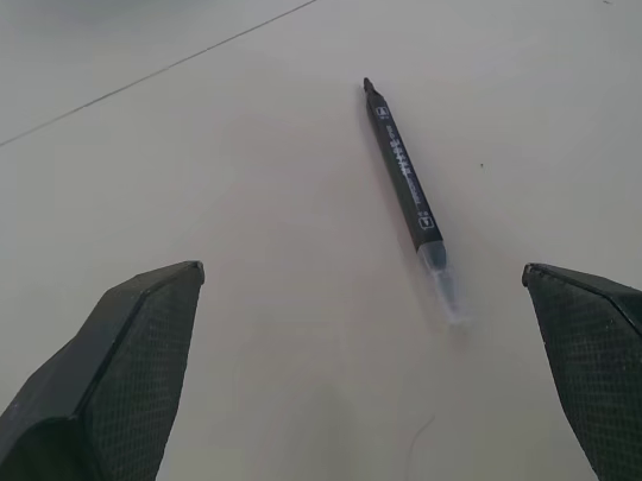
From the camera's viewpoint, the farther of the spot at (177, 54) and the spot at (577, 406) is the spot at (177, 54).
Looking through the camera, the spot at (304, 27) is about 25.9 cm away.
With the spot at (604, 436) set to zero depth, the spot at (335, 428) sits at 5.4 cm.
